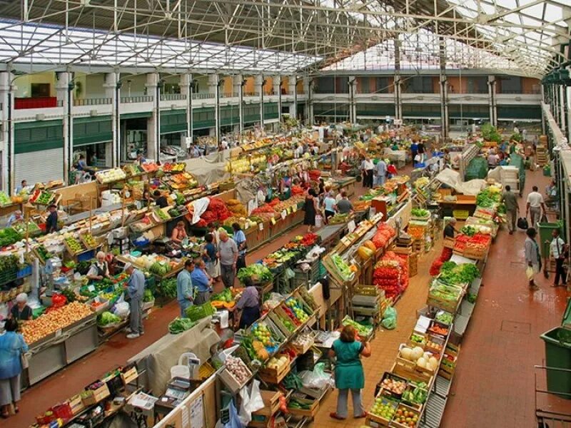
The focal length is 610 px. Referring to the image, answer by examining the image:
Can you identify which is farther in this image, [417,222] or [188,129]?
[188,129]

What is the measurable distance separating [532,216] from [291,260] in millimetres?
7282

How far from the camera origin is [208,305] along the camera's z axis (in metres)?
7.86

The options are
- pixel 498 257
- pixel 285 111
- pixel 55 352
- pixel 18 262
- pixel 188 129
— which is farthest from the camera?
pixel 285 111

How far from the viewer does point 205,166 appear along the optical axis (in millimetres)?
18250

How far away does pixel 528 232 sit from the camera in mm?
10641

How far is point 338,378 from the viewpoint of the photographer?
21.0ft

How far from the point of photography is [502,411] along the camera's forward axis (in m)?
6.82

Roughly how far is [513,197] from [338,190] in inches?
224

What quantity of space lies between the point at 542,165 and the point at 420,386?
22.6m

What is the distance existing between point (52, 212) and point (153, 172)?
5.76m

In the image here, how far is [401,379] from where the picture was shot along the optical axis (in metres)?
6.86

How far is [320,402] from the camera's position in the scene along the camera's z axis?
22.9 feet

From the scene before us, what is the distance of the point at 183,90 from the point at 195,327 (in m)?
24.5

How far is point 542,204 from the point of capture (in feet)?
46.4

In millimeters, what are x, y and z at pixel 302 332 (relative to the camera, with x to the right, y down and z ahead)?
(218, 1478, 7613)

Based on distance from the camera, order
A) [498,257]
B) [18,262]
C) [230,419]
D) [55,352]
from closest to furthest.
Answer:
[230,419] < [55,352] < [18,262] < [498,257]

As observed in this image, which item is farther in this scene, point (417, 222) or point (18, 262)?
point (417, 222)

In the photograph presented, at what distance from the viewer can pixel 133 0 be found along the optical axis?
19.8 meters

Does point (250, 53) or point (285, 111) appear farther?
point (285, 111)

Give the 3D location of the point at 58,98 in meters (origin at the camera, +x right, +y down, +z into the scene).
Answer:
(-8.02, -4.08, 21.67)

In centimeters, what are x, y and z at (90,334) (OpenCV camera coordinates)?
(-281, 174, 881)

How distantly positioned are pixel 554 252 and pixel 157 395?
7.86 metres
